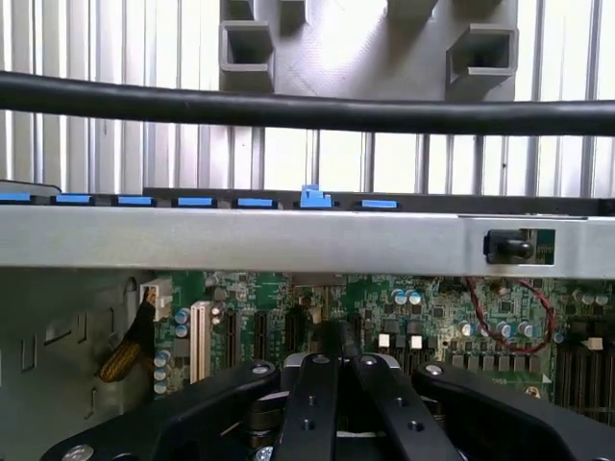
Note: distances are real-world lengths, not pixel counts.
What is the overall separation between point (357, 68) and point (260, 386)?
0.231 m

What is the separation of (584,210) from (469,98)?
4.25 inches

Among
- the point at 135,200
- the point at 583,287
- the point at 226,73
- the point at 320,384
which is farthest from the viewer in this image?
the point at 583,287

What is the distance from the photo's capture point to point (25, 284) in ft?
0.493

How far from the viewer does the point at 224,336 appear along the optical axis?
25.5 centimetres

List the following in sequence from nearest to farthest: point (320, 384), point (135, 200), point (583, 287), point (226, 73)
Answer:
point (320, 384), point (135, 200), point (226, 73), point (583, 287)

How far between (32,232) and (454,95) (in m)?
0.255

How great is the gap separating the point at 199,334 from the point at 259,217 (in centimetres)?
17.1

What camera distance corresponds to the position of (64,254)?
0.103 m

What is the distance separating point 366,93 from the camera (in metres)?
0.265

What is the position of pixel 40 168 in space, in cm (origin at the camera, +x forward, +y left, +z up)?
(27.2, 19.3, 4.8)

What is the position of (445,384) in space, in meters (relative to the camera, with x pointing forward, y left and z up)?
(0.101, -0.037, -0.040)

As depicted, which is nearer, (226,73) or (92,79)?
(226,73)

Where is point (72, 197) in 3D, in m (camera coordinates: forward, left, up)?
(0.125, 0.078, 0.012)

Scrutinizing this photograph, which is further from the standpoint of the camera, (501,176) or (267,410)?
(501,176)

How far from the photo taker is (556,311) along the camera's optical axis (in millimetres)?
254

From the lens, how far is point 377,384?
0.322 ft

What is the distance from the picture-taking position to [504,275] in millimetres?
104

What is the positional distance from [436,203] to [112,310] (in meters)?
0.215

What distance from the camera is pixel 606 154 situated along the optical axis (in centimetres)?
27.1

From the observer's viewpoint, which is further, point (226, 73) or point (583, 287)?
point (583, 287)

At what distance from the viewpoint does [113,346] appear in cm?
22.0

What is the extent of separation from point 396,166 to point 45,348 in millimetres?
231
